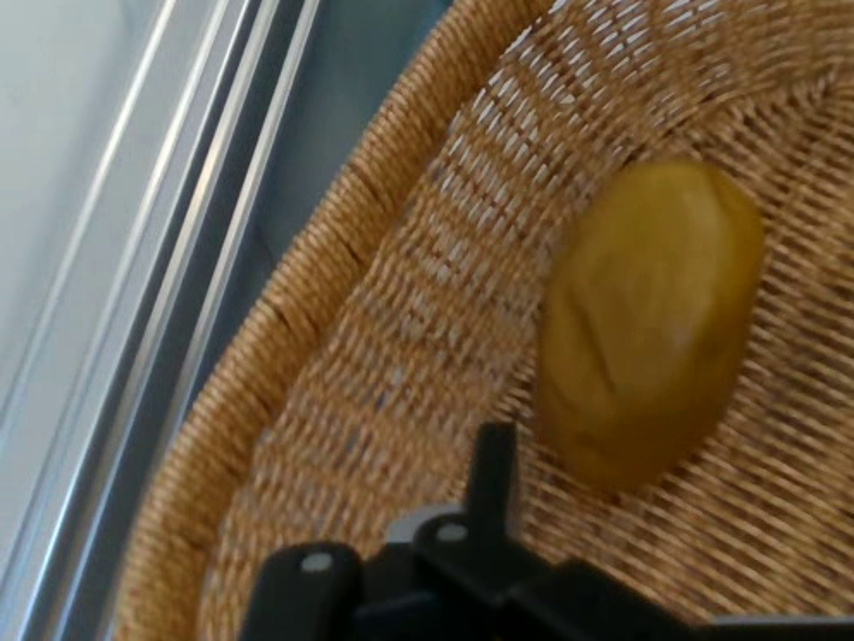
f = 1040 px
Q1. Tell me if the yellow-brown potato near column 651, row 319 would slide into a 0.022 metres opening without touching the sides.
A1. no

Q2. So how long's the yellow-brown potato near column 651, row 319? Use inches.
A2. 4 inches

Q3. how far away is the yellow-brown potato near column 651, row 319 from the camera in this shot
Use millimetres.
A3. 257 millimetres

